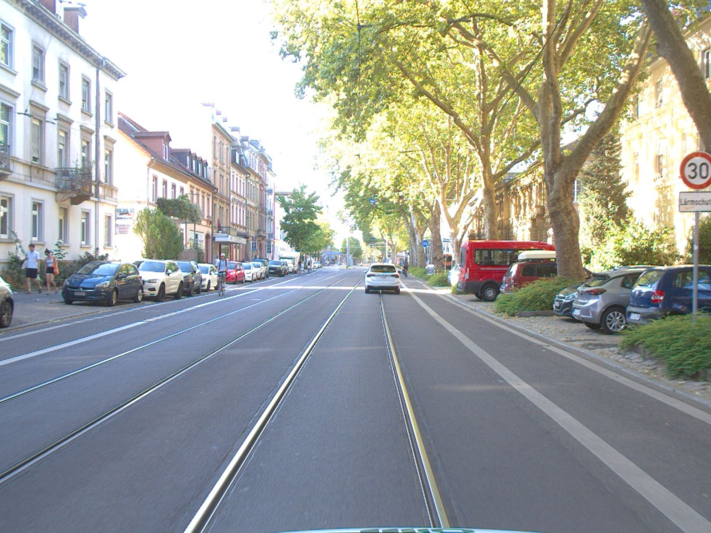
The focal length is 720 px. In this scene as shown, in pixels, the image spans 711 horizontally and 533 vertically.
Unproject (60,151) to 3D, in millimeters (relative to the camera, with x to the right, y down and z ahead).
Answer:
(-14941, -5568, 36902)

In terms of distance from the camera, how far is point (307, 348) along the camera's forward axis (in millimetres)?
13014

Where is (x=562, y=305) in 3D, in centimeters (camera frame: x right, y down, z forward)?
(584, 106, 2009)

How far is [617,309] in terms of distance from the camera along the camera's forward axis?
16.4m

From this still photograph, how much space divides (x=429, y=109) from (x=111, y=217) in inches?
775

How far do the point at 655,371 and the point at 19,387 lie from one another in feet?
29.4

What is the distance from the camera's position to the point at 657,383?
33.3ft

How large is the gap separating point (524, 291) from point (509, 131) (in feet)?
77.4

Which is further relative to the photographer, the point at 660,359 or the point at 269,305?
the point at 269,305

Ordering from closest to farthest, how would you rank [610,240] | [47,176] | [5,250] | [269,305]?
[269,305], [5,250], [47,176], [610,240]

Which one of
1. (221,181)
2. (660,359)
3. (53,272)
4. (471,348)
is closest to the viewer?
(660,359)

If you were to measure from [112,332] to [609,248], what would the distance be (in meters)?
28.3

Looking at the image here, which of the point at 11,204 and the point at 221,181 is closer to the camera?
the point at 11,204

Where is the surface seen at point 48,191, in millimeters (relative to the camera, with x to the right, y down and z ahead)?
(-14542, -3384, 34463)

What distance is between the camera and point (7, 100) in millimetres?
30637

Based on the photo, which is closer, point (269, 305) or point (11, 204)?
point (269, 305)

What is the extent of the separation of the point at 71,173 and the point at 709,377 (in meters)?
34.3

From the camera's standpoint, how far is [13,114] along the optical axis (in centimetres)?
3124

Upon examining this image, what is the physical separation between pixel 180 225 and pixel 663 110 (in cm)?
3788

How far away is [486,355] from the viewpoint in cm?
1218

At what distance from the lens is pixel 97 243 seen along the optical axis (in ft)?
134

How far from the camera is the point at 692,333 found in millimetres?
10676

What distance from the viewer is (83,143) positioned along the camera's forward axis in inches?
1547
